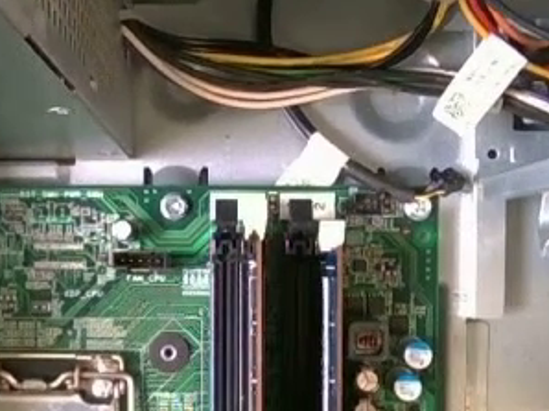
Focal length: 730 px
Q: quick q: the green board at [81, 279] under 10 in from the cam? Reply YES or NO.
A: YES
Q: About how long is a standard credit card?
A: A standard credit card is about 8.6 centimetres long.
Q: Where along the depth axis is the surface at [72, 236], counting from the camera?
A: The z-distance from the camera to the surface at [72, 236] is 8.4 in.
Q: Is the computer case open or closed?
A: The case is open, so the parts inside can be seen.
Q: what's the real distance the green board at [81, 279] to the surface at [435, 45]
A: The real-world distance between the green board at [81, 279] and the surface at [435, 45] is approximately 5.0 in.
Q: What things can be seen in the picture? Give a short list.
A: circuit board, memory modules, cables, white labels, screws, metal case
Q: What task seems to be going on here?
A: It looks like someone is working on the inside of a desktop computer, perhaps fitting or removing parts.
